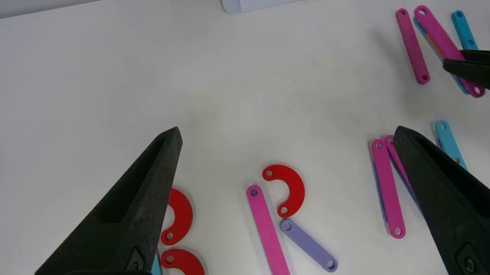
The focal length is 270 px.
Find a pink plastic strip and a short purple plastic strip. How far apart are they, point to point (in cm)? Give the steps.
Pink plastic strip: at (255, 194), depth ≈ 34.4 cm
Short purple plastic strip: at (292, 230), depth ≈ 33.9 cm
Difference across the image ≈ 6.4 cm
Depth difference = 34.4 − 33.9 = 0.5 cm
Total distance = √(difference across the image² + depth difference²) = √(6.4² + 0.5²) = 6.4 cm
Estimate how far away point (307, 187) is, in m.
0.358
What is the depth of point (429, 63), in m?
0.418
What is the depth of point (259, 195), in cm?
33.8
